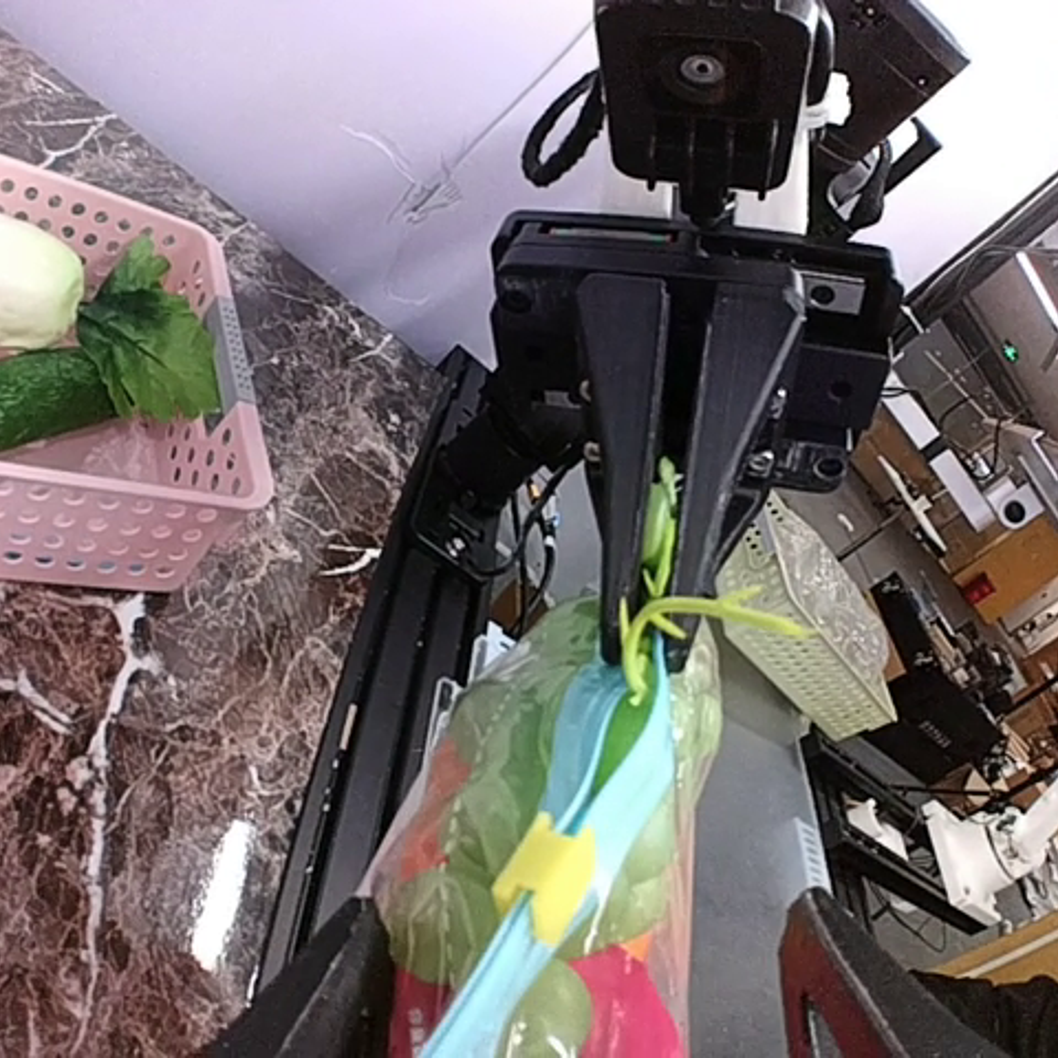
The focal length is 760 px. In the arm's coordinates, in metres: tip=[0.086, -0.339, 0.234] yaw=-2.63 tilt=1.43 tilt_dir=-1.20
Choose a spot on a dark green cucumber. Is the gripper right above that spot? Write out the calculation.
Dark green cucumber: pixel (25, 397)
Going straight down, the gripper lands at: (590, 932)
Offset right in the image ~ -0.171 m
Offset up in the image ~ 0.219 m
Image right, in the arm's axes = (cos(yaw), sin(yaw)) = (cos(-2.63), sin(-2.63)) = (-0.872, -0.490)
Image up, in the arm's axes = (-sin(yaw), cos(yaw)) = (0.490, -0.872)
Move = offset right * image right + offset up * image up = -0.171 * (-0.872, -0.490) + 0.219 * (0.490, -0.872) = (0.256, -0.107) m
New position = tip + move = (0.086, -0.339) + (0.256, -0.107) = (0.342, -0.446) m
Length of the move = sqrt(0.256**2 + (-0.107)**2) = 0.277 m
Lined up (within 0.02 m)? 0.277 >= 0.02, so no
